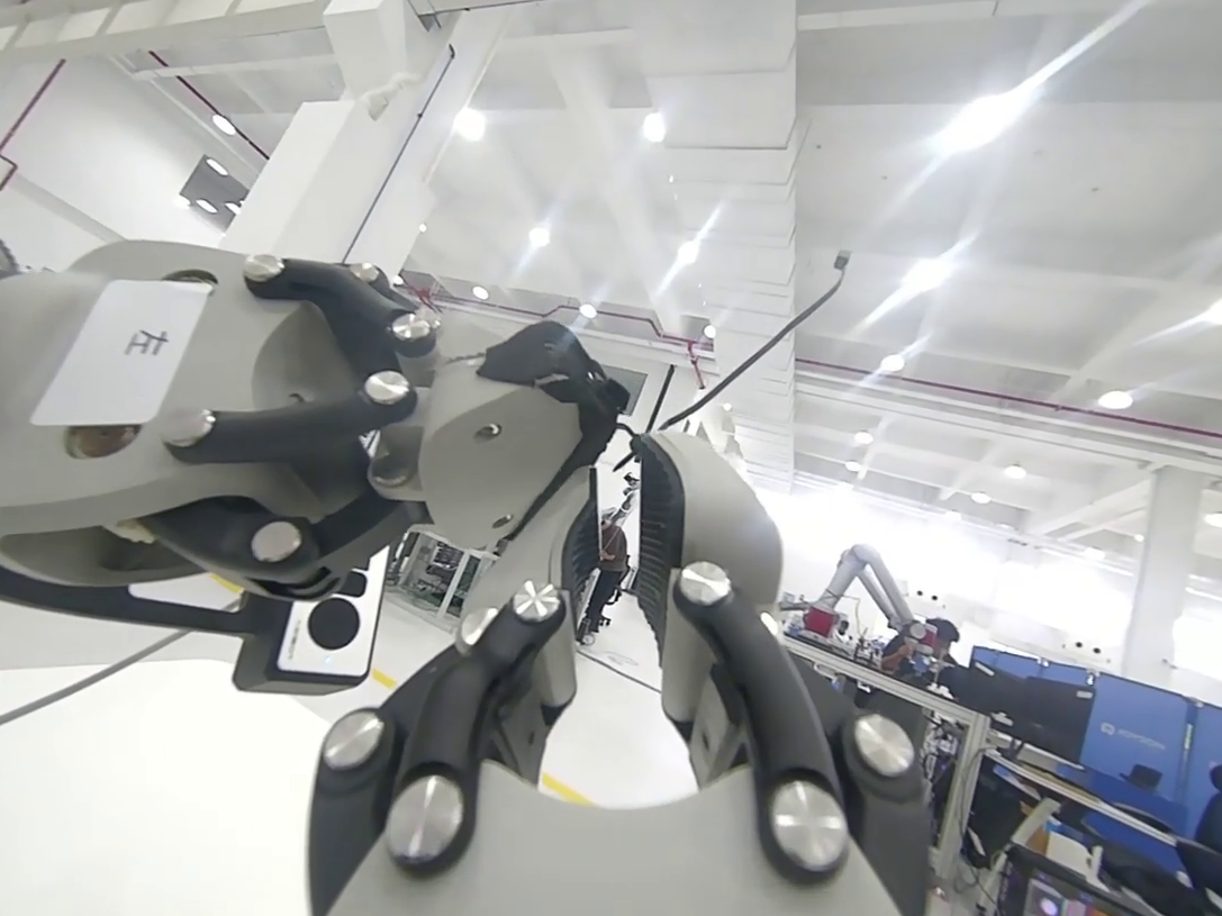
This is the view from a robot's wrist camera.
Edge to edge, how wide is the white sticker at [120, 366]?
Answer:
That'd be about 22 millimeters.
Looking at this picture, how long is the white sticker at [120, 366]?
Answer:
It comes to about 38 millimeters.
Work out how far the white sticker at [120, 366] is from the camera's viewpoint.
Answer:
It's roughly 108 millimeters from the lens.
